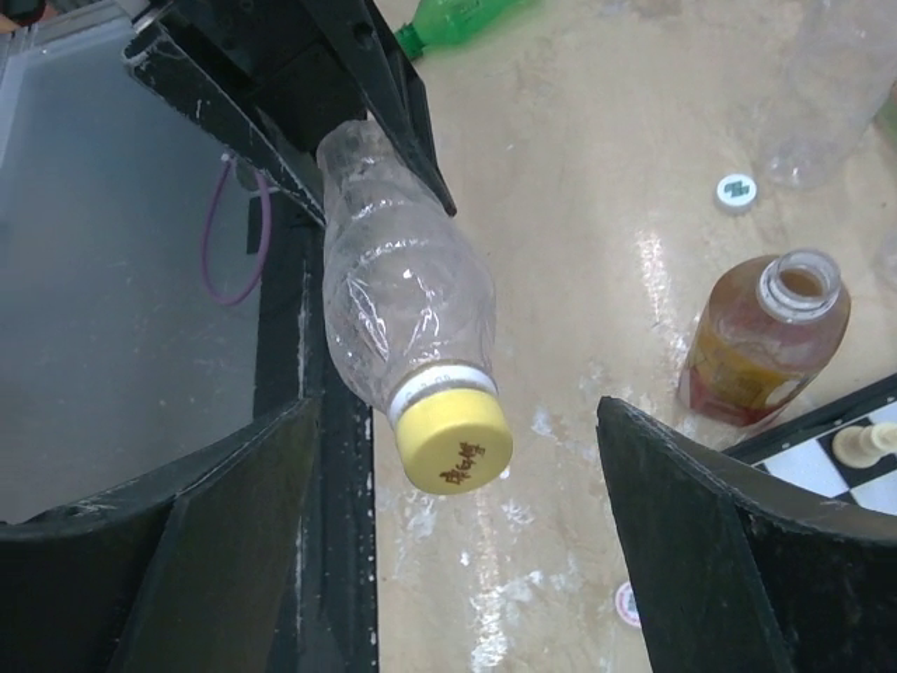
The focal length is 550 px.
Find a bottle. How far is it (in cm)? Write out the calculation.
Location: (409, 290)
Edge pixels: (325, 316), (494, 296)
Size in pixels = √((494 − 325)² + (316 − 296)²) = 170 px
True size ≈ 5.4 cm
Distance from the camera = focal length × true size ÷ size in pixels = 550 × 5.4 ÷ 170 = 17.5 cm
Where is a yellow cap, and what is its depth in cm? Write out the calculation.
Location: (453, 435)
Edge pixels: (401, 459), (506, 424)
Size in pixels = √((506 − 401)² + (459 − 424)²) = 111 px
True size ≈ 2.8 cm
Distance from the camera = focal length × true size ÷ size in pixels = 550 × 2.8 ÷ 111 = 13.9 cm
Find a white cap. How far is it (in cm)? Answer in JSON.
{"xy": [736, 189], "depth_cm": 42.8}
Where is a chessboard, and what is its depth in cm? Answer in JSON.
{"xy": [792, 452], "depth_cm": 35.5}
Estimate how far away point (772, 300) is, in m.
0.243
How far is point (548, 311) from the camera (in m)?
0.452
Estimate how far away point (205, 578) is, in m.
0.083
